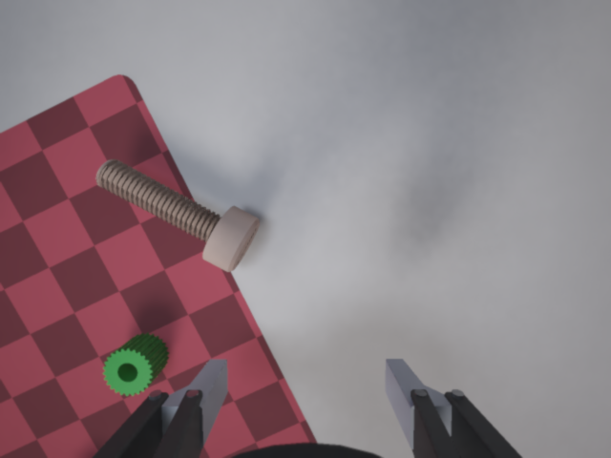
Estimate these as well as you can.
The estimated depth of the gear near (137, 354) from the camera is 0.182 m.
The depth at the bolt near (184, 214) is 0.169 m.
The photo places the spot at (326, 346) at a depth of 0.206 m.
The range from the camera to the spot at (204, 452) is 0.212 m.
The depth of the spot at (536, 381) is 0.209 m.
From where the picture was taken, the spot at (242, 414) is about 0.210 m away.
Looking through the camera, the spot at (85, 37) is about 0.187 m away.
